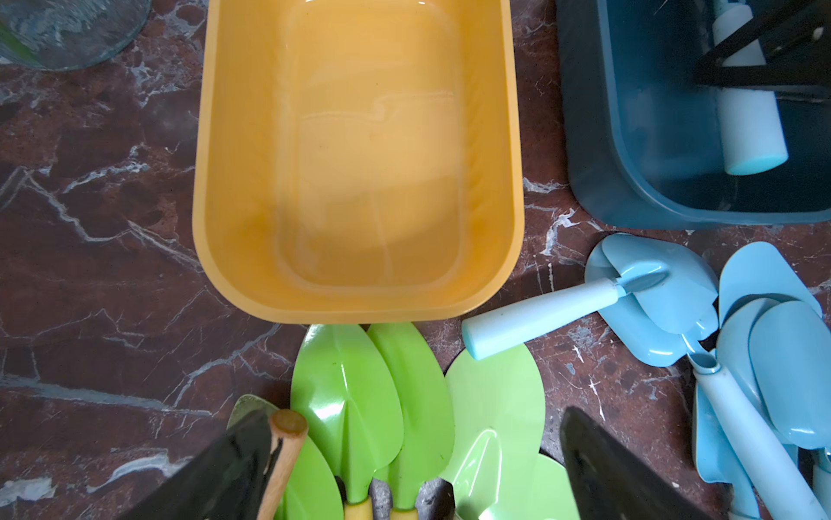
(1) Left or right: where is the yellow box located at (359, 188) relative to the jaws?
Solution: Left
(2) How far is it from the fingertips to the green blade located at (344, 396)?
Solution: 10.8 centimeters
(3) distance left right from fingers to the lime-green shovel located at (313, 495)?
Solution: 6.1 centimeters left
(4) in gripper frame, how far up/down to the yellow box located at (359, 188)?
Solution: 3.5 centimeters up
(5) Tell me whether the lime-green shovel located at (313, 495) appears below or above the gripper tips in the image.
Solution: Below
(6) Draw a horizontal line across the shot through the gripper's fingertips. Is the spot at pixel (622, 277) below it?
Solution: No
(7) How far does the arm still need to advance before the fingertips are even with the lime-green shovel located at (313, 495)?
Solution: 3.4 centimeters
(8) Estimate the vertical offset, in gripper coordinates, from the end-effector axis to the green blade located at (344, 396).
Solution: 7.1 centimeters down
